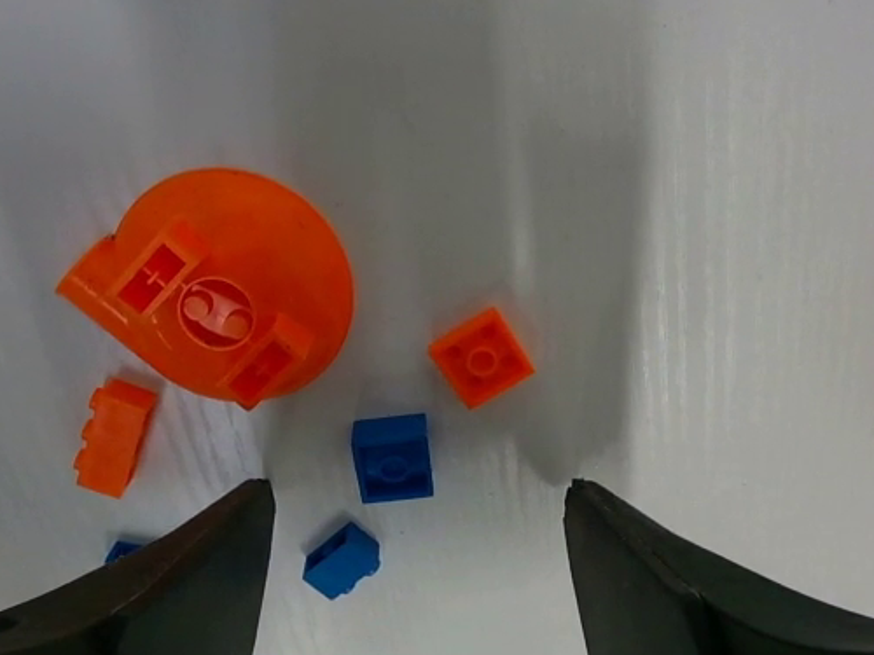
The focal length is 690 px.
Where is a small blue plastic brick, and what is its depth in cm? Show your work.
Pixel: (388, 444)
Endpoints: (387, 418), (396, 500)
Apparent size = sqrt((396 - 387)^2 + (500 - 418)^2) = 82 px
True size: about 1.8 cm
Distance = focal length * true size / apparent size = 690 * 1.8 / 82 = 15.1 cm
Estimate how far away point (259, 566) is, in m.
0.137
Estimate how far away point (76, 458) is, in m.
0.145
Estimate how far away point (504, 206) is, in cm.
12.9
